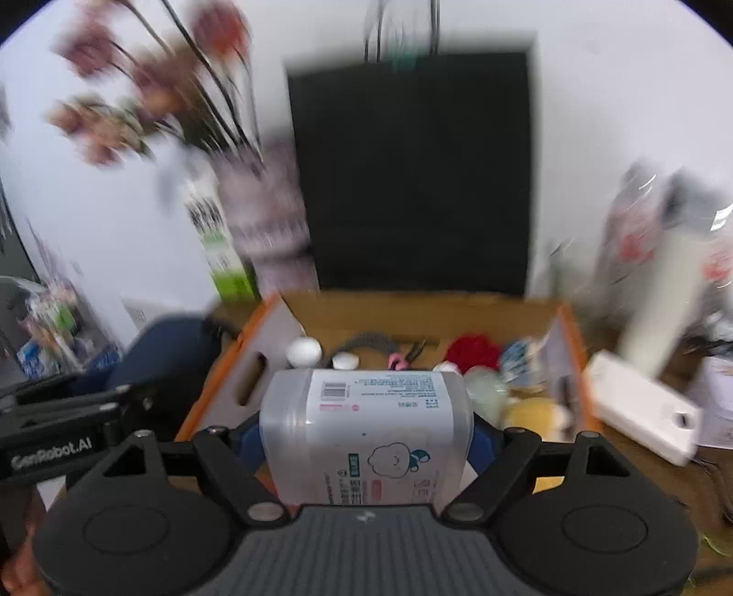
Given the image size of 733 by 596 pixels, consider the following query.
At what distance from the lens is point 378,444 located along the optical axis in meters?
0.104

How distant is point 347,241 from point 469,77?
0.738 feet

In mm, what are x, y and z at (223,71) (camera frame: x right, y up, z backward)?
(-151, 271, -255)

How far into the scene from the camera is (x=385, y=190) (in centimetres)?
32.7

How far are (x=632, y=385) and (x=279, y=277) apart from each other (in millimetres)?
463

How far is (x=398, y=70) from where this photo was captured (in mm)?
243

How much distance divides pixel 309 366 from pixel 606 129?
1.483 ft

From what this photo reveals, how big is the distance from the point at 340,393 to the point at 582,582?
88 millimetres

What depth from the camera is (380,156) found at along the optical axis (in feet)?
0.999

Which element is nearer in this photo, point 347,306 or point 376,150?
point 376,150

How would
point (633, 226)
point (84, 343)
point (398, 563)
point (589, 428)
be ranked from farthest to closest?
point (84, 343) → point (633, 226) → point (589, 428) → point (398, 563)

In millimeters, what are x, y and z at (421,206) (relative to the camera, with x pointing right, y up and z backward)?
(53, 125, -324)

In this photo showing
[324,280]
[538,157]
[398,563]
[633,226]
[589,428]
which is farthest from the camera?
[324,280]

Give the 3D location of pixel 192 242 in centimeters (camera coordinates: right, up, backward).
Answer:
(-38.9, 19.5, -66.4)

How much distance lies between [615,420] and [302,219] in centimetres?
43.3

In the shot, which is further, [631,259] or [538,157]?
[538,157]

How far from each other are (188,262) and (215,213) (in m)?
0.340

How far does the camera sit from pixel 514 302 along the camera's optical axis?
0.324 metres

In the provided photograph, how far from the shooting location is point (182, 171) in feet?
1.775

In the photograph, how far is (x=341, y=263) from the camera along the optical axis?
406 mm

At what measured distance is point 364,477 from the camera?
0.356 ft

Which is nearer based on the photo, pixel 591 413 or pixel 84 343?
pixel 591 413

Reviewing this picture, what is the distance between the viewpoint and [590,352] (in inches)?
13.58
